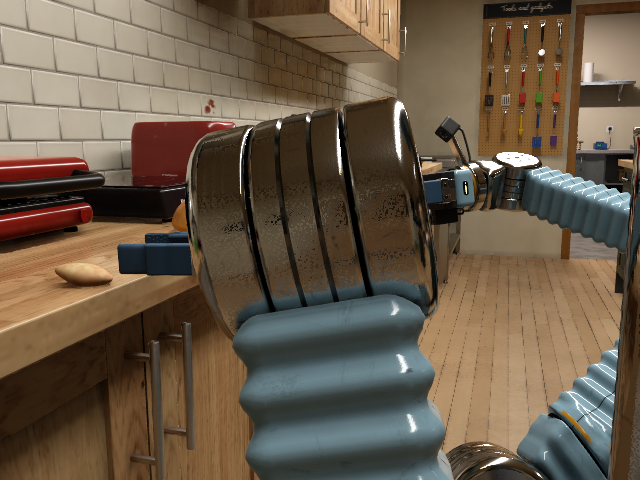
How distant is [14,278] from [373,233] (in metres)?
0.56

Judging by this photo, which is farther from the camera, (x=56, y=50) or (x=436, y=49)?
(x=436, y=49)

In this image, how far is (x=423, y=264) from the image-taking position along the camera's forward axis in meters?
0.22

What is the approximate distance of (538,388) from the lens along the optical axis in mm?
2580

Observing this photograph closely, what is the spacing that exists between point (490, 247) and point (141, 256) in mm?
5215

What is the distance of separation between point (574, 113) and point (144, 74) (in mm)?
4349

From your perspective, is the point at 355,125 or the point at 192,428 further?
the point at 192,428

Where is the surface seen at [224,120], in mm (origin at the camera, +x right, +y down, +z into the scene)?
(-346, -433, 2187)

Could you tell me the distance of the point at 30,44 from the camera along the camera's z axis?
1.29 metres

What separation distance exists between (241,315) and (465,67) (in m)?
5.46

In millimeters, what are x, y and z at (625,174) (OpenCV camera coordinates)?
(2013, -432, 3982)

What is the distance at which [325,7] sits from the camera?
225.7cm

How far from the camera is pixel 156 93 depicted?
1758mm

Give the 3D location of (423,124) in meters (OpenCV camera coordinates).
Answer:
(0.941, -1.050, 5.492)

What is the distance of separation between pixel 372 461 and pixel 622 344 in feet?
0.67

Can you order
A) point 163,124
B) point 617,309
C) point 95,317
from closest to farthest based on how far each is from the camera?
1. point 95,317
2. point 163,124
3. point 617,309

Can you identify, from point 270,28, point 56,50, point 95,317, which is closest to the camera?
point 95,317

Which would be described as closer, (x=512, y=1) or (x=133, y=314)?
(x=133, y=314)

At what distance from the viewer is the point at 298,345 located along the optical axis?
22.4cm

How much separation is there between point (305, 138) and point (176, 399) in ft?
2.18

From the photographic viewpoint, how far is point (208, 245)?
0.739 feet

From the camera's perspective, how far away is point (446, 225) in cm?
419.8

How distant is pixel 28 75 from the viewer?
1.29 meters
